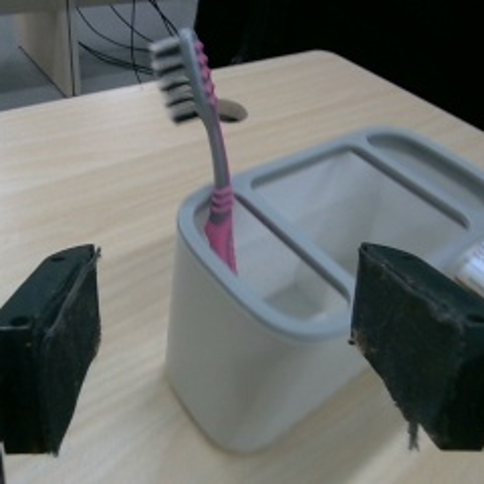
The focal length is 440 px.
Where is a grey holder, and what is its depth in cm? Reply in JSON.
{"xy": [240, 374], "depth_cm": 16.0}
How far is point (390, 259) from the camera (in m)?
0.090
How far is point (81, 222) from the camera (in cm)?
31.2
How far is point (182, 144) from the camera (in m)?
0.403
